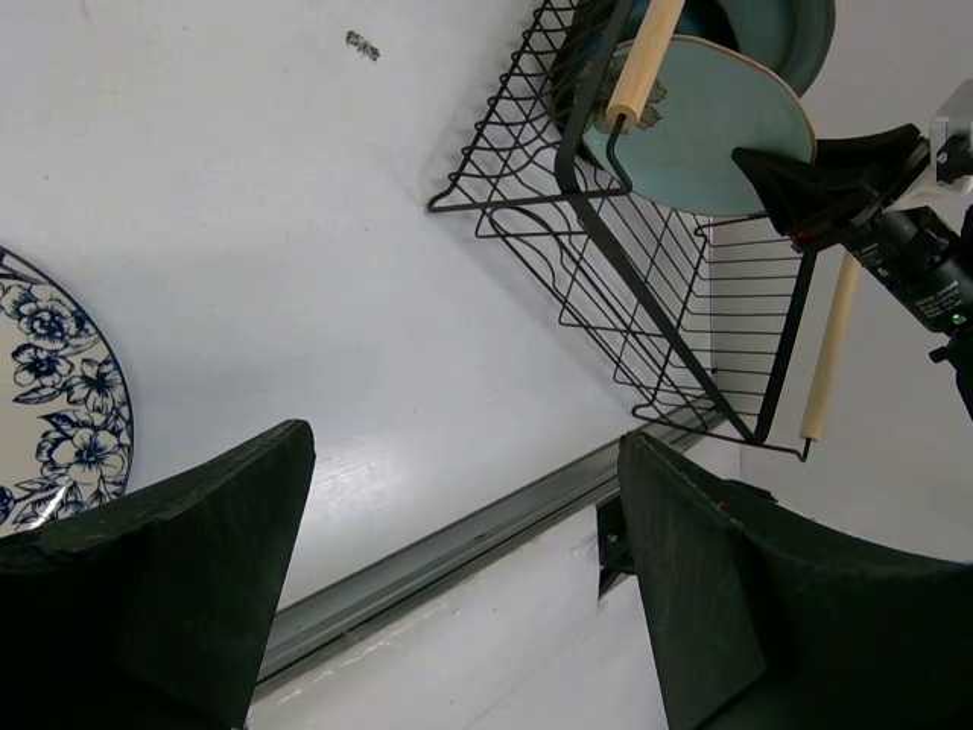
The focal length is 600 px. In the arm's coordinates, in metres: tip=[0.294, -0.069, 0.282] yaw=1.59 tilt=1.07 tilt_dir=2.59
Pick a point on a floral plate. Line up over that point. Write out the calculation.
Floral plate: pixel (66, 403)
Spot straight below the gripper: (143, 378)
Offset right in the picture ≈ -0.040 m
Offset up in the picture ≈ -0.011 m
Picture right, in the arm's axes = (cos(yaw), sin(yaw)) = (cos(1.59), sin(1.59)) = (-0.019, 1.000)
Picture up, in the arm's axes = (-sin(yaw), cos(yaw)) = (-1.000, -0.019)
Move = offset right × picture right + offset up × picture up = -0.040 × (-0.019, 1.000) + (-0.011) × (-1.000, -0.019) = (0.012, -0.040) m
Goal = tip + move = (0.294, -0.069) + (0.012, -0.040) = (0.306, -0.109) m
Distance to move = √(0.012² + (-0.040)²) = 0.042 m
Lined up before the move (within 0.02 m)? 0.042 ≥ 0.02, so no
